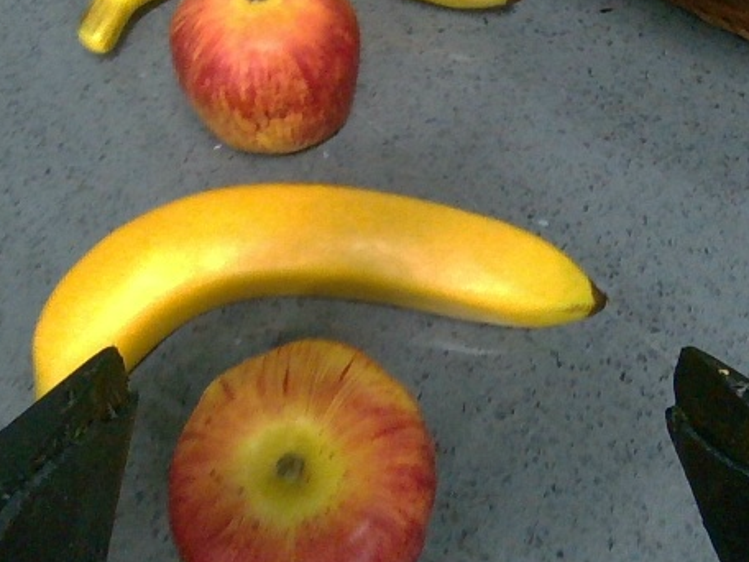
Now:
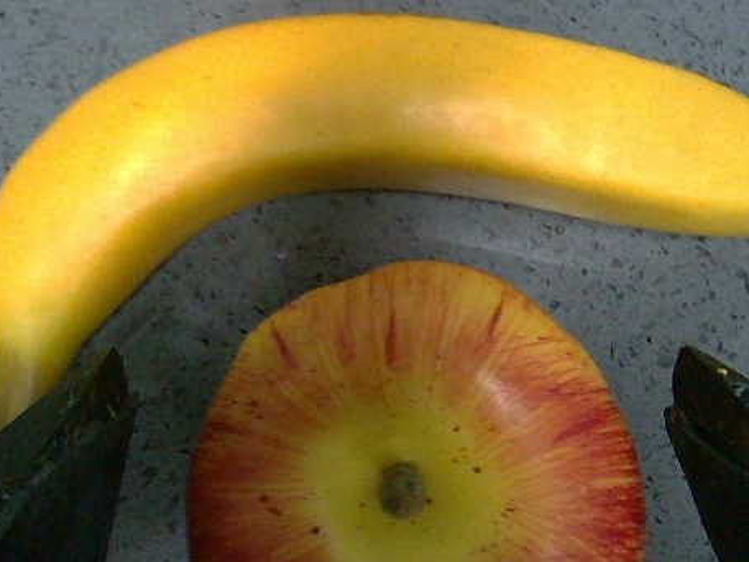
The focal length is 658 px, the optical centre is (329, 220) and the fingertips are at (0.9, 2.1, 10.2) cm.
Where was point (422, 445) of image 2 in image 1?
[302, 441]
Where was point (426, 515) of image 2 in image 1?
[302, 479]
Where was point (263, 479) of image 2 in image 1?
[212, 462]
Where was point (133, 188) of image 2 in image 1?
[138, 294]
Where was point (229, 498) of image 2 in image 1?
[192, 474]
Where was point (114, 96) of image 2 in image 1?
[127, 235]
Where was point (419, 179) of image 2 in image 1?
[332, 290]
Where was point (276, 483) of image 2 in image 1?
[219, 464]
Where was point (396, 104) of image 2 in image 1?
[312, 241]
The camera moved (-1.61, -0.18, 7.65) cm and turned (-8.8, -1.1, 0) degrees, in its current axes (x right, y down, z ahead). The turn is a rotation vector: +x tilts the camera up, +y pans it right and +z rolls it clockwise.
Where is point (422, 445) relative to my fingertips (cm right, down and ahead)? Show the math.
Same point in image 1: (302, 441)
Lens distortion: small
With the camera's turn undone = (302, 441) rotated by (8.8, 1.1, 0) degrees = (315, 333)
Parallax in y = 333 - 445 = -112 px
Pixels from centre = 333 - 220 = 113 px
Depth = (focal length × move down - pixels from centre × move ahead) / parallax = (658 × (-0.18) - 113 × 7.65) / (-112) = (-118.44 - 864.45) / (-112) = -982.89 / (-112) = 8.8 cm
Right of the camera = (x - centre x) × depth / focal length = (422 - 329) × 8.8 / 658 = 1.2 cm
Down from the camera = (y - centre y) × depth / focal length = (445 - 220) × 8.8 / 658 = 3.0 cm
From the fingertips = (right, down, depth) - fingertips = (1.2, 3.0, 8.8) - (0.9, 2.1, 10.2) = (0.3, 0.9, -1.4) cm
Is that point where the fingertips would close? yes
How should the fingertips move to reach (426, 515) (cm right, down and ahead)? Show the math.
Same point in image 1: (302, 479)
Lens distortion: small
With the camera's turn undone = (302, 479) rotated by (8.8, 1.1, 0) degrees = (316, 368)
Parallax in y = 368 - 515 = -147 px
Pixels from centre = 368 - 220 = 148 px
Depth = (focal length × move down - pixels from centre × move ahead) / parallax = (658 × (-0.18) - 148 × 7.65) / (-147) = (-118.44 - 1132.2) / (-147) = -1250.64 / (-147) = 8.5 cm
Right of the camera = (x - centre x) × depth / focal length = (426 - 329) × 8.5 / 658 = 1.3 cm
Down from the camera = (y - centre y) × depth / focal length = (515 - 220) × 8.5 / 658 = 3.8 cm
From the fingertips = (right, down, depth) - fingertips = (1.3, 3.8, 8.5) - (0.9, 2.1, 10.2) = (0.4, 1.7, -1.7) cm
Is that point where the fingertips would close? yes
